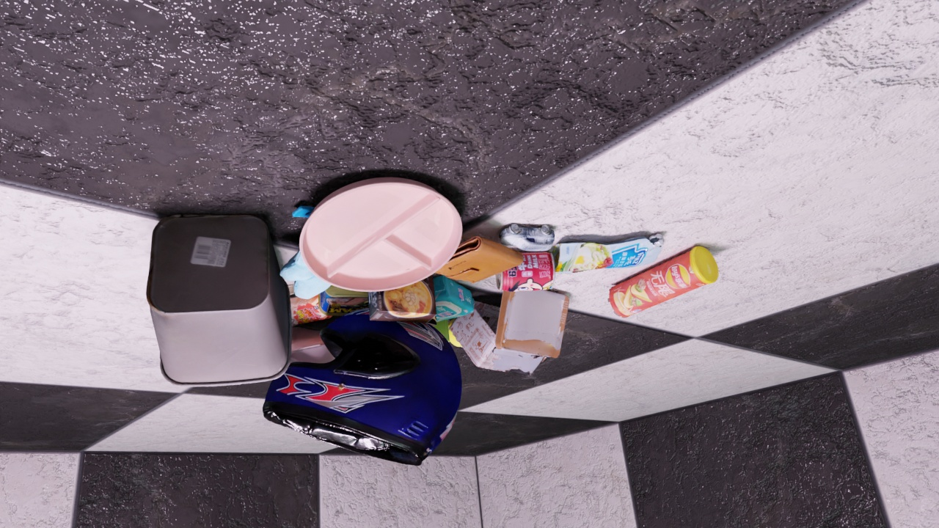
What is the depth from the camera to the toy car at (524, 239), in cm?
107.2
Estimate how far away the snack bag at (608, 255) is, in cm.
116.5
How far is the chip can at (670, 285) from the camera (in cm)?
127.8
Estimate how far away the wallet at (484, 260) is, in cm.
107.1
